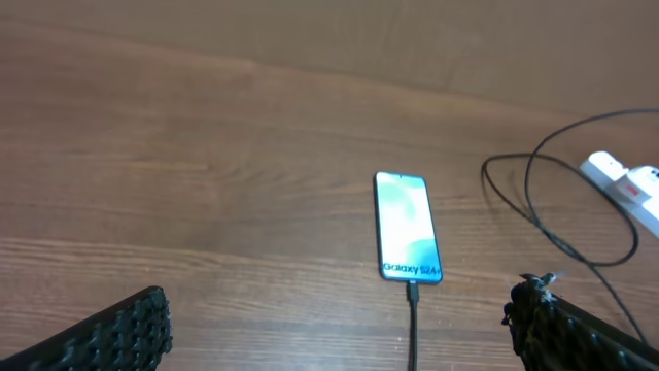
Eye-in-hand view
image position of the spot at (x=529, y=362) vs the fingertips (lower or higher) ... lower
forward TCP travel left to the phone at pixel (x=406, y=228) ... 29.1 cm
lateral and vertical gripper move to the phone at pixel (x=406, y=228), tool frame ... 9.7 cm to the right, then 16.5 cm down
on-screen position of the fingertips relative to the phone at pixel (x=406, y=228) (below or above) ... below
